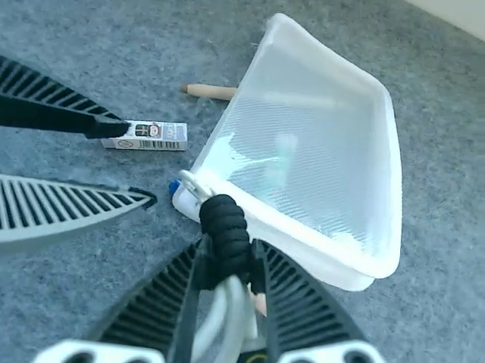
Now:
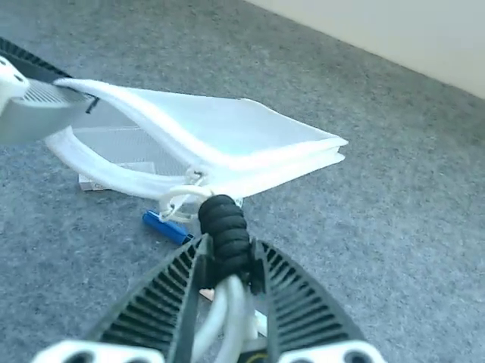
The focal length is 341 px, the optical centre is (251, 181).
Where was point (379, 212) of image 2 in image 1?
[445, 214]
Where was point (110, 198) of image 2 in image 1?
[134, 160]
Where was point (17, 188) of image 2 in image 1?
[31, 137]
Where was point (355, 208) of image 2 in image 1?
[418, 205]
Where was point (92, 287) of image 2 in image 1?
[105, 261]
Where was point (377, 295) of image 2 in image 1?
[437, 314]
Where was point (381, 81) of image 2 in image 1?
[458, 58]
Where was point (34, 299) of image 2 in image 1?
[39, 265]
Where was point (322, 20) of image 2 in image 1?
out of view
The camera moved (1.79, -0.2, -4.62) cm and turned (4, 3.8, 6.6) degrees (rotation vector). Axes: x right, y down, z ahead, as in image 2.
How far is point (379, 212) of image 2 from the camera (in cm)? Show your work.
In image 1: (445, 214)
Lens distortion: small
Without the rotation = (445, 214) rotated by (-4, -3.8, -6.6) degrees = (421, 216)
Disparity in x = 421 - 379 = 42 px
Pixels from centre = 421 - 251 = 170 px
Depth = (focal length * move right - pixels from centre * move ahead) / disparity = (341 * 1.79 - 170 * (-4.62)) / 42 = (610.39 - (-785.4)) / 42 = 1395.79 / 42 = 33.2 cm
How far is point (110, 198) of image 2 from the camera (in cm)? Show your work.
In image 1: (134, 160)
Lens distortion: small
Without the rotation = (134, 160) rotated by (-4, -3.8, -6.6) degrees = (108, 199)
Disparity in x = 108 - 110 = -2 px, too small to triangulate
Estimated depth ~ 29.1 cm
